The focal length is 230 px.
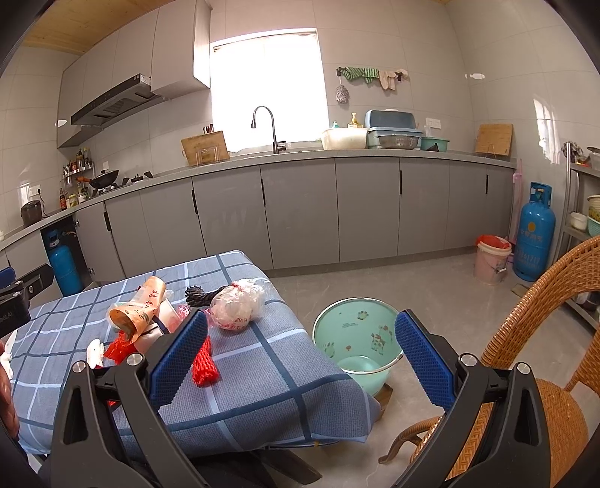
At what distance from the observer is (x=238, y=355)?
31.3 centimetres

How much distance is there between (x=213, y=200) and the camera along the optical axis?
4.258 feet

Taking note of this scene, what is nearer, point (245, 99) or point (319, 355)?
point (319, 355)

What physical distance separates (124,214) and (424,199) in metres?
2.061

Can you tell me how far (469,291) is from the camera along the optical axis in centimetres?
110.9

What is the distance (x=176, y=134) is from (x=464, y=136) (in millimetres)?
2667

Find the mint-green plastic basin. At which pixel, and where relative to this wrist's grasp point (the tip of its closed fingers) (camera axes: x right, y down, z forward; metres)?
(352, 338), offset (0.146, 0.224, 0.483)

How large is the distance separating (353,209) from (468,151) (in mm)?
1577

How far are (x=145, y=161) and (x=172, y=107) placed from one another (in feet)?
1.789

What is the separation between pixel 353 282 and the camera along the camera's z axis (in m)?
1.383

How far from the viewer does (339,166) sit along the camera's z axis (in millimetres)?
1253

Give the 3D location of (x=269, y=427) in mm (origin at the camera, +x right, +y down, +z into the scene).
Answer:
(-39, 230, 227)

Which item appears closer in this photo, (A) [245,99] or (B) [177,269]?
(B) [177,269]

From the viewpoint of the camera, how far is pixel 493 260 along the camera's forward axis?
1.048 m

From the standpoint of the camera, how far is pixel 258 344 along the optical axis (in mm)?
333

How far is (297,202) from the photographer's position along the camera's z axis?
1324 mm

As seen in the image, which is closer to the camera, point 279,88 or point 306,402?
point 306,402

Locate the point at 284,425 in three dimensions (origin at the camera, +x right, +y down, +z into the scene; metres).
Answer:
(-0.021, 0.234, 0.237)
